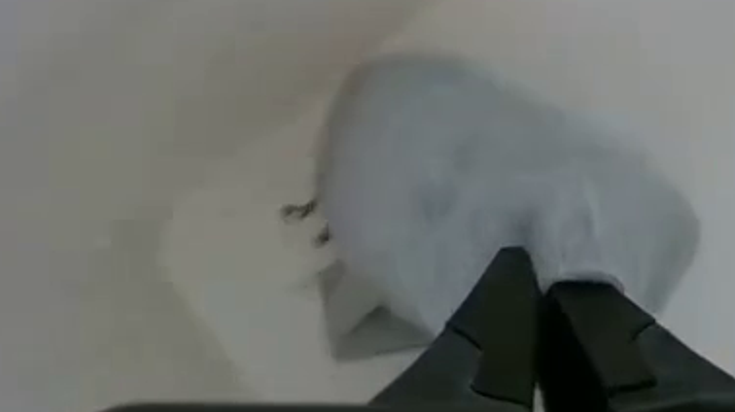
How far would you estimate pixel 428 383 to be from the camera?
6.3 centimetres

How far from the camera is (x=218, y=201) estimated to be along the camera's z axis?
283mm

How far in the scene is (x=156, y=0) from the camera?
0.982 feet

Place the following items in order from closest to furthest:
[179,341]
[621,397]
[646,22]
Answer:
1. [621,397]
2. [646,22]
3. [179,341]

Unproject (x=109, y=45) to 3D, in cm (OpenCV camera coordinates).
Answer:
(-11.5, -7.3, 29.9)

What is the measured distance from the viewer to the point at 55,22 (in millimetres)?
302

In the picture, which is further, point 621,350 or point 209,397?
point 209,397

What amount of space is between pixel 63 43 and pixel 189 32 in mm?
56

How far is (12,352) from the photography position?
285 millimetres

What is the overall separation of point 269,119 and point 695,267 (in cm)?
19.7

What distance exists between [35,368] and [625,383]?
0.28 metres

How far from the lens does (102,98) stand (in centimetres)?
29.7

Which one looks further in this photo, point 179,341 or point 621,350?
point 179,341

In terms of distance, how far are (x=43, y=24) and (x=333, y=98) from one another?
5.33 inches

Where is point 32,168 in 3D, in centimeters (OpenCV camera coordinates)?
(-14.3, -1.7, 29.5)

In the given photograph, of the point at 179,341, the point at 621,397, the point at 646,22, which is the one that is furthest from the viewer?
the point at 179,341

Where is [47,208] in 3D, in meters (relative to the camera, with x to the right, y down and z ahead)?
(-0.134, 0.001, 0.290)

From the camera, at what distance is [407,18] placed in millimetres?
288

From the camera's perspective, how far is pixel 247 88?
292 mm

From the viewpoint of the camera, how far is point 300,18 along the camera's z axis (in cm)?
29.2

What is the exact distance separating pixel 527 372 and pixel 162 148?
0.26m
